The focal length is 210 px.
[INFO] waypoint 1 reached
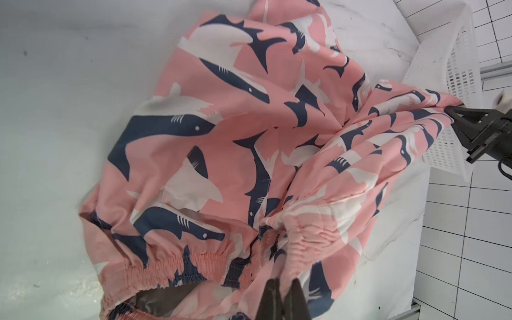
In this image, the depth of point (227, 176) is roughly 9.7 inches.
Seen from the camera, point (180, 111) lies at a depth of 8.2 inches.
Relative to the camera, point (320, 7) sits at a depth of 12.1 inches.
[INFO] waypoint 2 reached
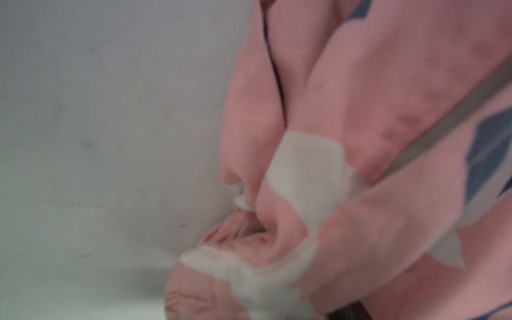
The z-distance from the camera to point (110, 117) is 2.5 inches.
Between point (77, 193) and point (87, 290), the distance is 1.4 inches.
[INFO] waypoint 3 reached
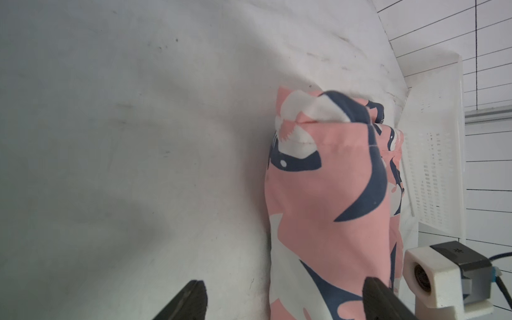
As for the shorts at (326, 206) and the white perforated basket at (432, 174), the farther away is the white perforated basket.
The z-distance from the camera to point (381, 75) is 15.0 inches.
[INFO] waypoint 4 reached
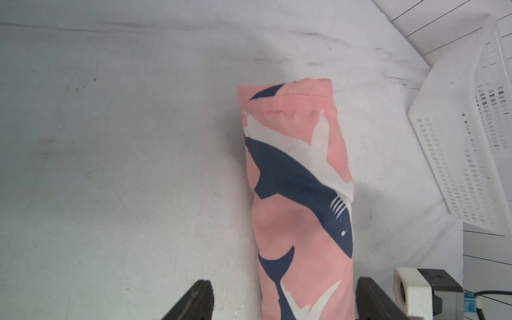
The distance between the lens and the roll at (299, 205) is 5.7 inches.
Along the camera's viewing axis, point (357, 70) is 12.2 inches out.
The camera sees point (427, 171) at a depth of 15.8 inches.
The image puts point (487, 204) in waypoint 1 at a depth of 21.4 inches.
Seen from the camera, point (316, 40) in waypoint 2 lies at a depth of 2.4 inches.
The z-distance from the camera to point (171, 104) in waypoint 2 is 2.6 inches.
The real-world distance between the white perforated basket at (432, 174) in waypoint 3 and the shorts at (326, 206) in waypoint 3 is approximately 17.6 inches.
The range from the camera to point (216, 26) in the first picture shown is 9.0 inches.
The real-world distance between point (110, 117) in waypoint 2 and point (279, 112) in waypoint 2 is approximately 1.9 inches.
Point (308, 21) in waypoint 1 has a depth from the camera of 11.5 inches.
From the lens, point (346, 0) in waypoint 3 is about 11.0 inches away.
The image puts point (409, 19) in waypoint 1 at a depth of 20.6 inches.
